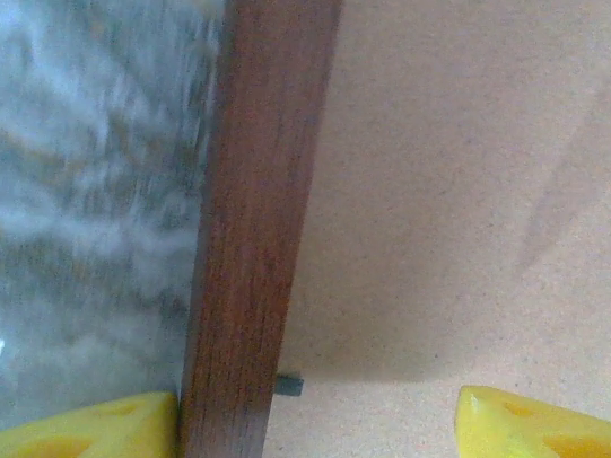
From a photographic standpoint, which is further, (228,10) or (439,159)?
(439,159)

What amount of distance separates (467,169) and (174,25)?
0.210 feet

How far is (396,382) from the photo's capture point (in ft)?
0.35

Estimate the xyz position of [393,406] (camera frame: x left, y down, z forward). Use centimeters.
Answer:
(-2.2, 4.5, 11.0)

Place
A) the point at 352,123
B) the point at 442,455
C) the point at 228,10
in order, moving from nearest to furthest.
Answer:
the point at 228,10, the point at 352,123, the point at 442,455

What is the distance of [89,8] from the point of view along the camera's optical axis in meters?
0.07

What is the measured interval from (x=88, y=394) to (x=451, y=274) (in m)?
0.08

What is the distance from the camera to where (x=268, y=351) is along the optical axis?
8.0 cm

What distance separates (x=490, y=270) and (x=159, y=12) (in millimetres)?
88

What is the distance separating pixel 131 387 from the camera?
0.290 ft

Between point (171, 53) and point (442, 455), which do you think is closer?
point (171, 53)

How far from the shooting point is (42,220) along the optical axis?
0.07 meters

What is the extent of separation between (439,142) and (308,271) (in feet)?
0.12

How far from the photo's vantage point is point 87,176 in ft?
0.25

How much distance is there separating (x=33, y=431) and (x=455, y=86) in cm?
9.8

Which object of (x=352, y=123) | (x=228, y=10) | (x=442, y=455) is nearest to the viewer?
(x=228, y=10)

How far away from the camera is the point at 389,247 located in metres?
0.10

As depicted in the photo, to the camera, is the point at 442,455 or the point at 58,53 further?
the point at 442,455

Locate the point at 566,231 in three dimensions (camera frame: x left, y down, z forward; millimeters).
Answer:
(-65, 1, 109)

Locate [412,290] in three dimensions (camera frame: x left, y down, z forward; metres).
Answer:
(-0.025, 0.014, 0.101)

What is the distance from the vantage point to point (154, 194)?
0.08 metres

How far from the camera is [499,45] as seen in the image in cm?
9.0

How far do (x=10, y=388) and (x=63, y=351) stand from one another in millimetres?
12
